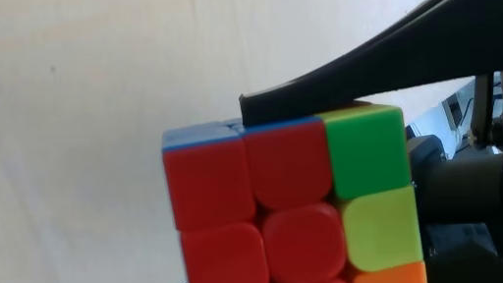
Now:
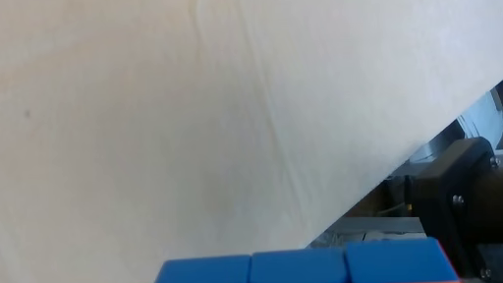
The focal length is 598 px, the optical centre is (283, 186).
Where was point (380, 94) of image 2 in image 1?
hidden
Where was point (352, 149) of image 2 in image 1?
hidden
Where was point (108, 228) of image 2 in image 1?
[113, 176]
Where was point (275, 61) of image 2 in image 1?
[260, 51]
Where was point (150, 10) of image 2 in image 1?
out of view
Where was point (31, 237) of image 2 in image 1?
[49, 174]
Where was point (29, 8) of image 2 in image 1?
out of view
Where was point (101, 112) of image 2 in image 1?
[112, 76]
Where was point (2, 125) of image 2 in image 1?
[31, 76]
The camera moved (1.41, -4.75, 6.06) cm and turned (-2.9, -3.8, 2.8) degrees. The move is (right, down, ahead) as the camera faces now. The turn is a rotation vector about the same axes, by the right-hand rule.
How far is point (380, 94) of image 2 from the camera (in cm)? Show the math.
Same point in image 1: hidden, so can't triangulate
Depth ≈ 53.4 cm
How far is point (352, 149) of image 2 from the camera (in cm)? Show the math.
Same point in image 1: hidden, so can't triangulate
Depth ≈ 50.5 cm
